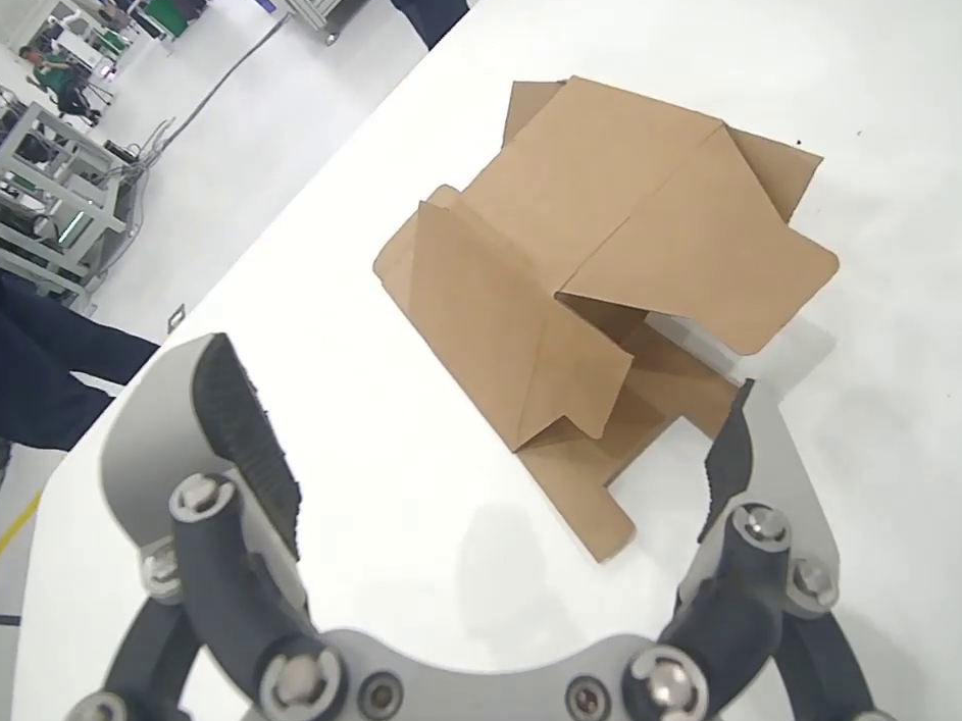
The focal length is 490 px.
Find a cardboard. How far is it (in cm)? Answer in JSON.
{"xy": [615, 207], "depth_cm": 16.7}
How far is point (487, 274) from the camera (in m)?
0.20
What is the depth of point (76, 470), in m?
0.48
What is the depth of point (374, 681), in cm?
6.1
